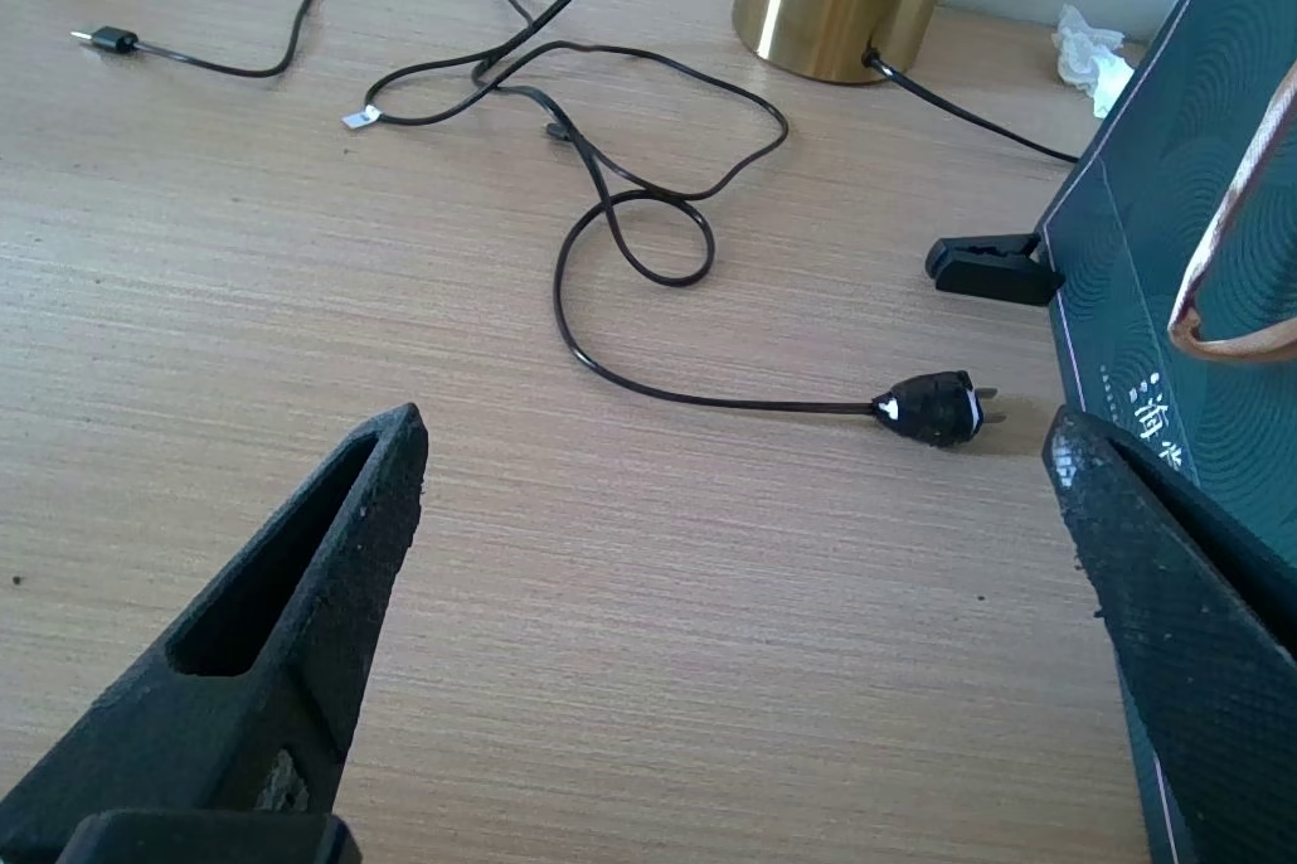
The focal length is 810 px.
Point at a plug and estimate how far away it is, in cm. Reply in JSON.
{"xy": [929, 407], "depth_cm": 36.6}
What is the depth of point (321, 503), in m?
0.094
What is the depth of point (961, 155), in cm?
48.7
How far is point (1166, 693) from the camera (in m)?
0.089
